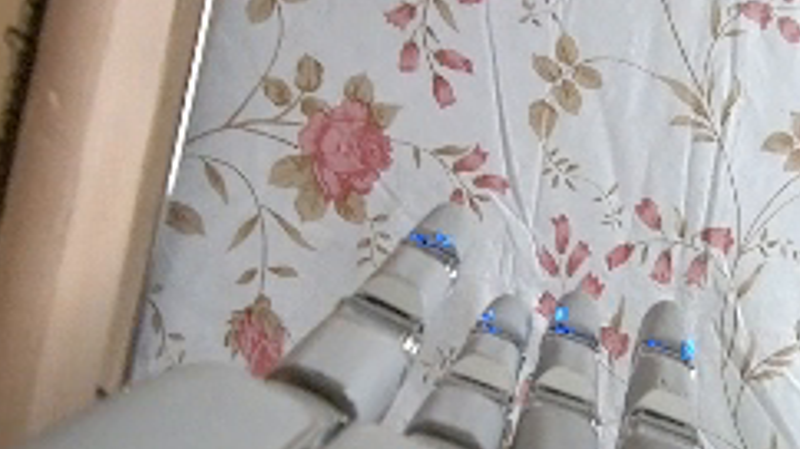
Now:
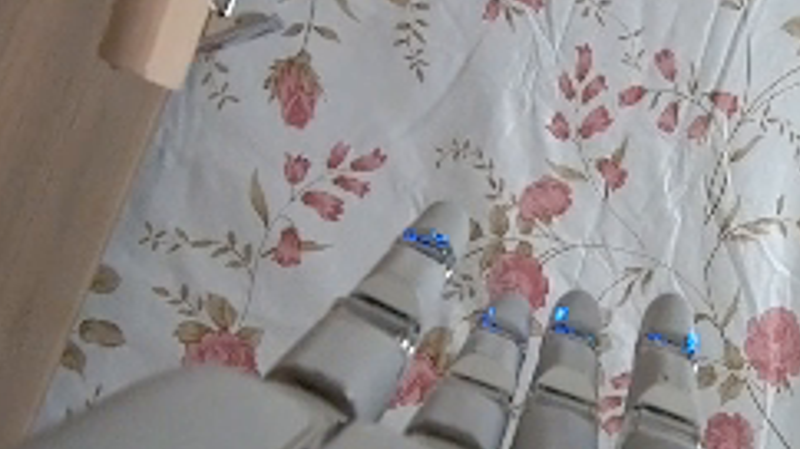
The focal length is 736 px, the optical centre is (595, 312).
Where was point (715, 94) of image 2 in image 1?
[706, 231]
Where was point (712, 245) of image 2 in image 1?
[735, 391]
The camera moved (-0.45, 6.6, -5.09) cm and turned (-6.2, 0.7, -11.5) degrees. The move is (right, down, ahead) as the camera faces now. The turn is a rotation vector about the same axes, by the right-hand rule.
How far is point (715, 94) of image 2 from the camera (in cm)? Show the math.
Same point in image 1: (706, 231)
Lens distortion: small, but non-square pixels can throw off triangulation
Estimated depth ≈ 59.6 cm
